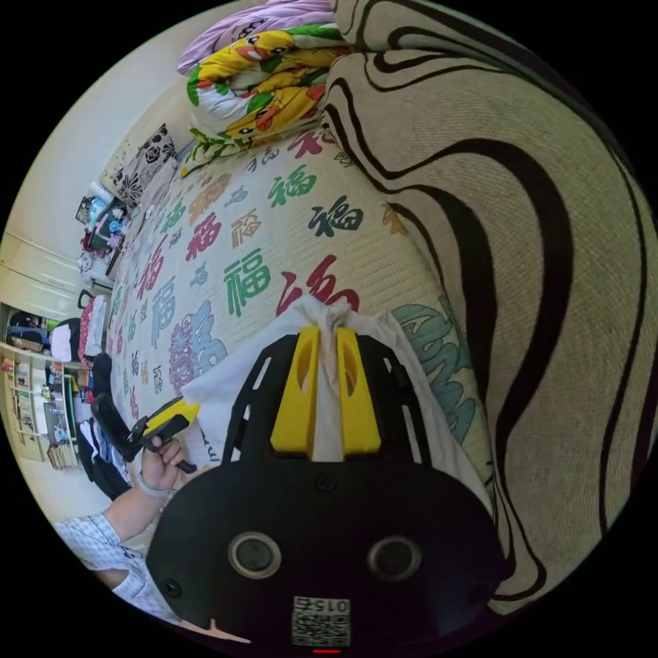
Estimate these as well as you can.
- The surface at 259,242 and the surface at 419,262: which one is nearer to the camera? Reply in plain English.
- In the depth comparison of the surface at 259,242 and the surface at 419,262, the closer one is the surface at 419,262.
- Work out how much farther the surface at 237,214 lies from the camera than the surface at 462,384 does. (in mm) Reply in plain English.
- The surface at 237,214 sits deeper in the scene than the surface at 462,384, by 175 mm.
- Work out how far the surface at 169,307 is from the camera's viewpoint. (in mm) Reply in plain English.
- The distance between the lens and the surface at 169,307 is 375 mm.
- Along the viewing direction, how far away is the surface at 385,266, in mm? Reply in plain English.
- In camera coordinates, the surface at 385,266 has a depth of 233 mm.
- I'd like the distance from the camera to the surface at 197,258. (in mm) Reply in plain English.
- The estimated depth of the surface at 197,258 from the camera is 369 mm.
